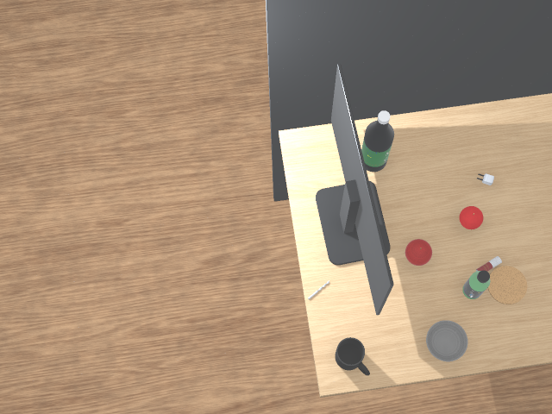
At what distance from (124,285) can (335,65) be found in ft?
4.471

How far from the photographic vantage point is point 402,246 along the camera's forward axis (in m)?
2.542

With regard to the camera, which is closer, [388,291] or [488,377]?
[388,291]

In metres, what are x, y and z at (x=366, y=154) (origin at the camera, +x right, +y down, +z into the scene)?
(0.242, -0.140, 2.520)

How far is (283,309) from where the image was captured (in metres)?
3.443

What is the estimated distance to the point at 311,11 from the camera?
88.18 inches

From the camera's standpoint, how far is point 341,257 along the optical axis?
2.524m

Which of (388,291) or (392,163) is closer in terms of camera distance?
(388,291)

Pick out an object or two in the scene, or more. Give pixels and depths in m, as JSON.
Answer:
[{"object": "bottle", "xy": [378, 142], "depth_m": 2.420}, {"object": "bowl", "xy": [447, 341], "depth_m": 2.458}]

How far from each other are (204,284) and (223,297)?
8.8 cm

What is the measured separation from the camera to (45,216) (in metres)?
3.562

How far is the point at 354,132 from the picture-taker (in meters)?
2.195

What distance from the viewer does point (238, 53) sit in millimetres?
3765

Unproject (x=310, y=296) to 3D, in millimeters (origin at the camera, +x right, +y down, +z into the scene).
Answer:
(93, 237, 2497)

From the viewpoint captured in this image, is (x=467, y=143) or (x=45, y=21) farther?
(x=45, y=21)

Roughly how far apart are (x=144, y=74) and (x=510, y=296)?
73.17 inches

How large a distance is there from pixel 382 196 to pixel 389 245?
0.473 feet

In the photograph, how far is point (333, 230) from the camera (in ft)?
8.357
